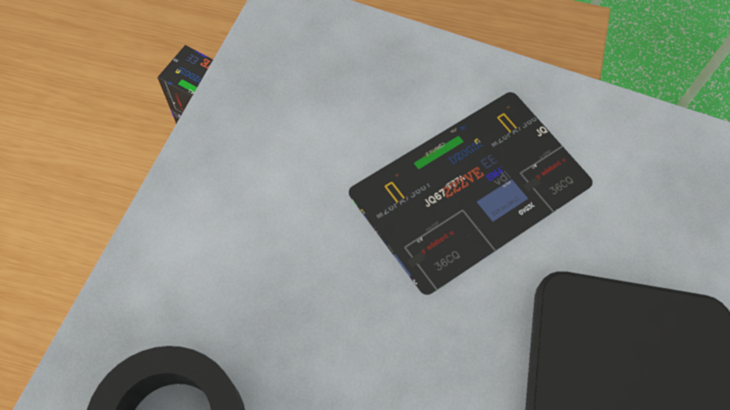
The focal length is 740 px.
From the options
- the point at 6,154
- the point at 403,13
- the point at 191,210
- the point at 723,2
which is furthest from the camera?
the point at 723,2

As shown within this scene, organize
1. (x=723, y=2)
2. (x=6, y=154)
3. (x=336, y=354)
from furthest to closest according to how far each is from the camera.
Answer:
(x=723, y=2) → (x=6, y=154) → (x=336, y=354)

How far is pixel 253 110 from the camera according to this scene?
0.31 meters

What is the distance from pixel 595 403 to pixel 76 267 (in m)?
0.93

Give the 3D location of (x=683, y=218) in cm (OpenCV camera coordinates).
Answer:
(12.7, 0.5, 29.6)

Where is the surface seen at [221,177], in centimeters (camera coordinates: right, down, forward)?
(-5.8, -1.1, 29.9)

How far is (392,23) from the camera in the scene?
33.3cm

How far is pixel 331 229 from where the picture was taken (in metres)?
0.29

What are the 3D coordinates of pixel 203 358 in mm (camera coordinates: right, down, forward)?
(-54, 52, 250)

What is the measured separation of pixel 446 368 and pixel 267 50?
0.513 ft

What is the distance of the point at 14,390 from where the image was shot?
0.98 m

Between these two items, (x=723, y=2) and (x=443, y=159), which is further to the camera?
(x=723, y=2)

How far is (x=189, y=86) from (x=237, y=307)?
0.61 m

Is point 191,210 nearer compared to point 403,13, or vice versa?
point 191,210

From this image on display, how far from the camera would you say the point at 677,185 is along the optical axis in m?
0.30

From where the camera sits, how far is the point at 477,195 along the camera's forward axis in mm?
297

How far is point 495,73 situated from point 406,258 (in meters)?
0.10

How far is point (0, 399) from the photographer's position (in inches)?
38.32

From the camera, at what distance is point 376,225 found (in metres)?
0.29

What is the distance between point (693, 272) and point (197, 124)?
0.21m

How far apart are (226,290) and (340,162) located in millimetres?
69

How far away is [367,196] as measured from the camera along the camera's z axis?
0.971ft

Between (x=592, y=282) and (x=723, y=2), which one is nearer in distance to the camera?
(x=592, y=282)
